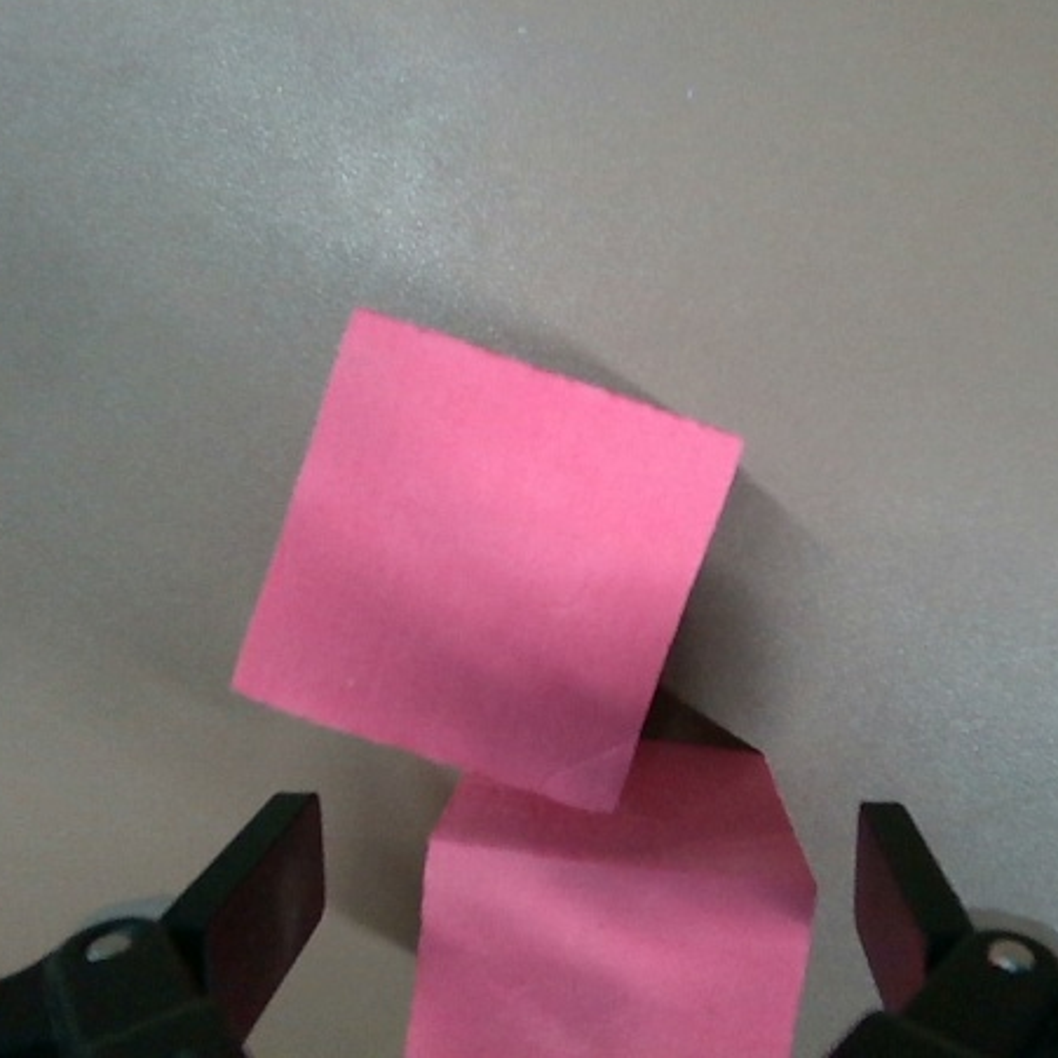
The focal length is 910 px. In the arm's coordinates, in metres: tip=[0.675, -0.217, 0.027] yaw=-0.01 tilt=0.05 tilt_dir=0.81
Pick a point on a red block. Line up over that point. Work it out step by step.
Red block: pixel (620, 930)
Spot straight below the gripper: (590, 848)
Offset right in the picture: about 0.005 m
Offset up in the picture: about 0.000 m
Picture right, in the arm's axes = (cos(yaw), sin(yaw)) = (cos(-0.01), sin(-0.01)) = (1.000, -0.010)
Picture up, in the arm's axes = (-sin(yaw), cos(yaw)) = (0.010, 1.000)
Move = offset right * picture right + offset up * picture up = 0.005 * (1.000, -0.010) + 0.000 * (0.010, 1.000) = (0.005, 0.000) m
Target = tip + move = (0.675, -0.217) + (0.005, 0.000) = (0.680, -0.217) m
Distance to move = sqrt(0.005^2 + 0.000^2) = 0.005 m
Lined up to begin with (within 0.02 m)? 0.005 < 0.02, so yes
